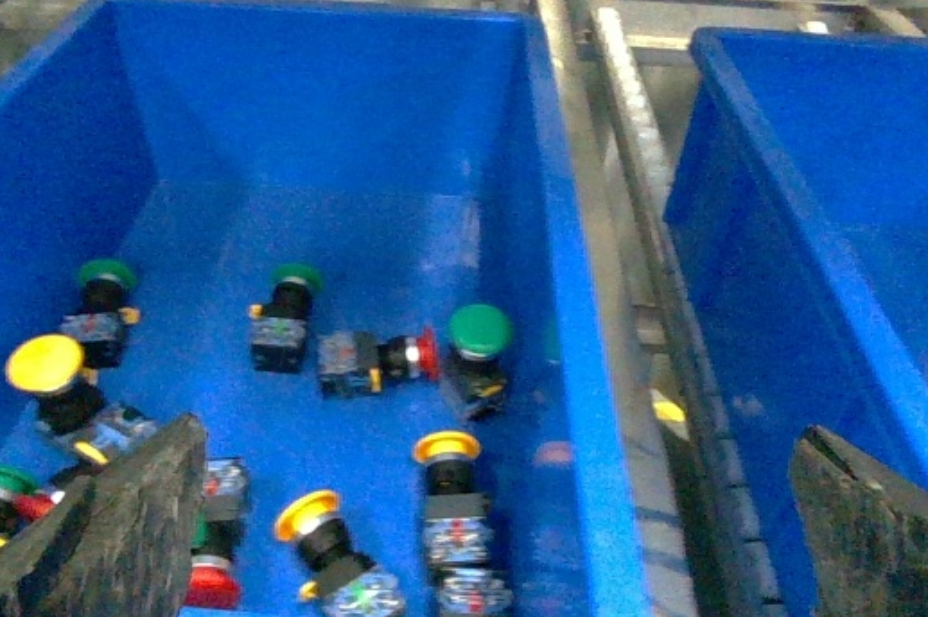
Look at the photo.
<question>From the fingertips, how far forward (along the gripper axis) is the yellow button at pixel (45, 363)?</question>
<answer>255 mm</answer>
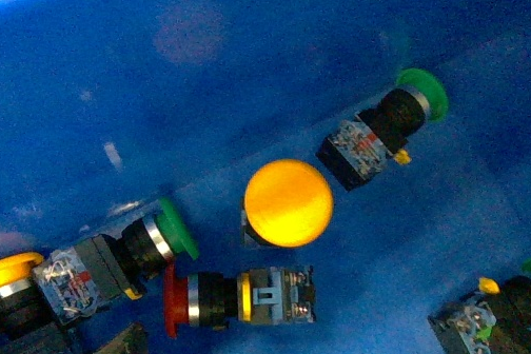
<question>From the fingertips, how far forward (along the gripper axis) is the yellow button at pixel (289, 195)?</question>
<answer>89 mm</answer>
